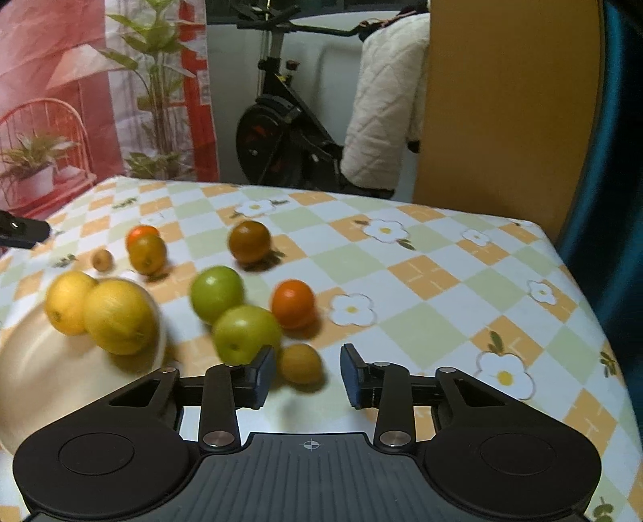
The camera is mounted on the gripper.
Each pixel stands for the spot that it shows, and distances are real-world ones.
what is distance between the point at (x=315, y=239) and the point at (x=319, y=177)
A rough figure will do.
0.90 meters
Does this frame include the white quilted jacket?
yes
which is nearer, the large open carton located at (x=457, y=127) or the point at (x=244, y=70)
I can't spot any large open carton.
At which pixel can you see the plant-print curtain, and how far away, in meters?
(x=101, y=88), 0.65 meters
